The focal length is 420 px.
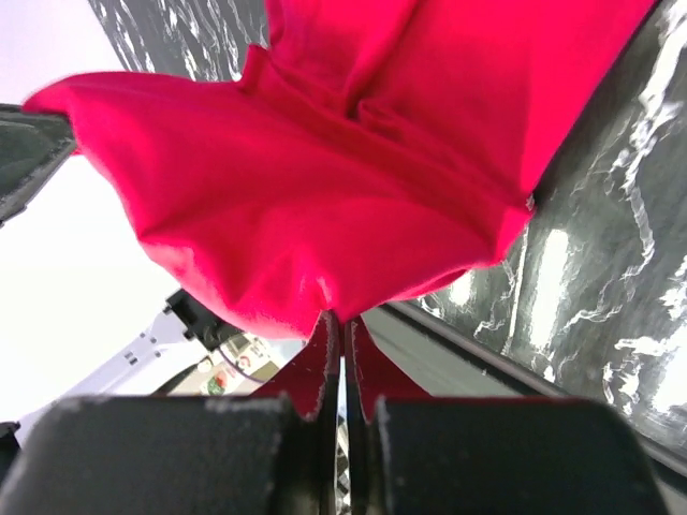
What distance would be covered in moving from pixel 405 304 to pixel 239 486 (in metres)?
0.380

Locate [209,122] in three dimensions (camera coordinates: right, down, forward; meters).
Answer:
(-0.066, -0.067, 0.200)

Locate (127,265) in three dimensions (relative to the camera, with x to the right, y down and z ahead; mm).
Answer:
(-396, 6, 750)

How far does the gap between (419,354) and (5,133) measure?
1.232ft

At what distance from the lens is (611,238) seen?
0.205m

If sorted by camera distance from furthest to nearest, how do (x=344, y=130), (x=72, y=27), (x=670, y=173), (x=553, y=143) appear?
(x=72, y=27), (x=344, y=130), (x=553, y=143), (x=670, y=173)

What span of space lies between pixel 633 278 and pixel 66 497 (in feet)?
0.797

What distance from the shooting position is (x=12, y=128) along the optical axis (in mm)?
190

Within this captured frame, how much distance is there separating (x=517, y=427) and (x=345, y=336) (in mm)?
84

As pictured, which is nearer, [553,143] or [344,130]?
[553,143]

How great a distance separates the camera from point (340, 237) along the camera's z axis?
174 mm

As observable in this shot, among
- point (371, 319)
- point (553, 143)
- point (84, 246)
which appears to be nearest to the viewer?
point (553, 143)

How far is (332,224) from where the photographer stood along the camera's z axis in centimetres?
18.0

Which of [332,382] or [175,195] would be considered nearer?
[332,382]

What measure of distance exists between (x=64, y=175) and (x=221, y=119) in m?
0.556

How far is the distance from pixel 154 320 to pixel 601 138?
47.5 cm

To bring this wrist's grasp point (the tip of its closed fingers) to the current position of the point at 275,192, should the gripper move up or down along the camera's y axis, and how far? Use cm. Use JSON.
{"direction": "up", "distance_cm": 5.2}

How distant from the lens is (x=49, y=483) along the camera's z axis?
3.0cm

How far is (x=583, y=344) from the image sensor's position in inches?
10.32

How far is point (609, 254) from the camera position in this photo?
0.692ft

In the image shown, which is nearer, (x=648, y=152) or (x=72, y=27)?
(x=648, y=152)

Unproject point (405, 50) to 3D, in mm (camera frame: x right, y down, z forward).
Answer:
(29, -107, 212)

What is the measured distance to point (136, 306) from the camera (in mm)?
793

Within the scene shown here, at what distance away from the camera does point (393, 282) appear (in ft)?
0.532

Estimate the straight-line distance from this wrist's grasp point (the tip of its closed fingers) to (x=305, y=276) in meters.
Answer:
0.023

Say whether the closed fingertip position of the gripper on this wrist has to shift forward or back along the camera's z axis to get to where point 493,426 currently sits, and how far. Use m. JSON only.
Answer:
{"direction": "back", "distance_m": 0.117}

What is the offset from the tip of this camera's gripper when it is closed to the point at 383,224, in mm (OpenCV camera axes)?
(18, -36, 37)
